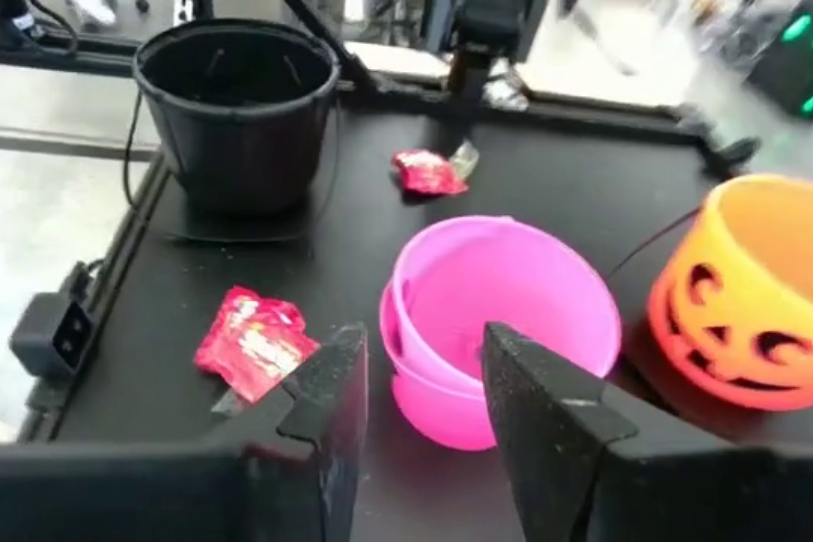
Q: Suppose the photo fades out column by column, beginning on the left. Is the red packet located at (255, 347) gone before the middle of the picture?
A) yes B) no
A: A)
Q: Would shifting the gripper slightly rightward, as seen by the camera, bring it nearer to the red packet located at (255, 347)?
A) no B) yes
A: A)
